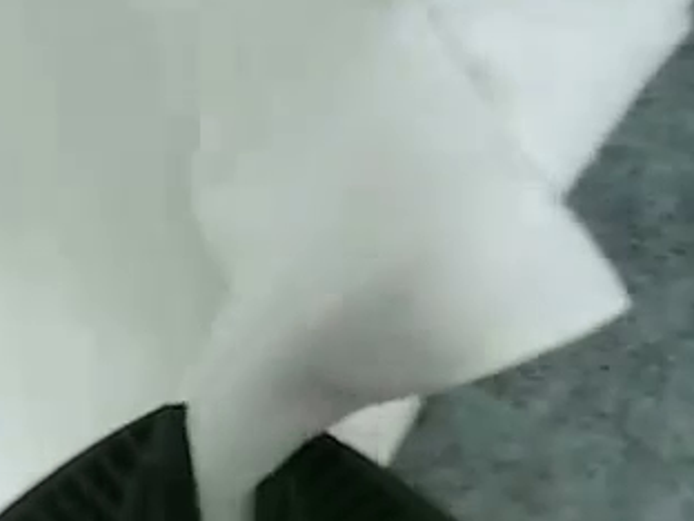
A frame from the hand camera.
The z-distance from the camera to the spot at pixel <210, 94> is 145 millimeters.
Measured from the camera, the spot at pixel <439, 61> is 143 millimeters away.
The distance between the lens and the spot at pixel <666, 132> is 156 millimeters.
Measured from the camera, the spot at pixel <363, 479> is 116 millimeters away.
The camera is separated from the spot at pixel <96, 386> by 165 millimeters.
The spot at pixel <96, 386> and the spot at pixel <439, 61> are 77 millimeters apart.
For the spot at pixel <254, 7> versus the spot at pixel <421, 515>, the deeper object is the spot at pixel <254, 7>.
